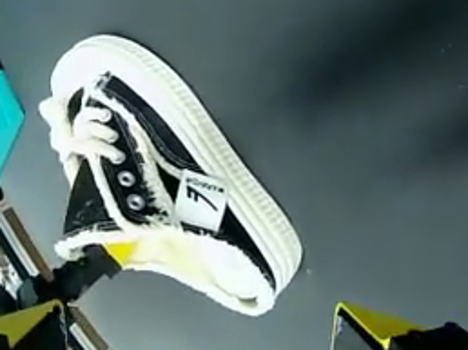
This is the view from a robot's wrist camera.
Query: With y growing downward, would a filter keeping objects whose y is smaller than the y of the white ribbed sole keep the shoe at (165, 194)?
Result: No.
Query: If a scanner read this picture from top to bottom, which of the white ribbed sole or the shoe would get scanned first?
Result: The white ribbed sole.
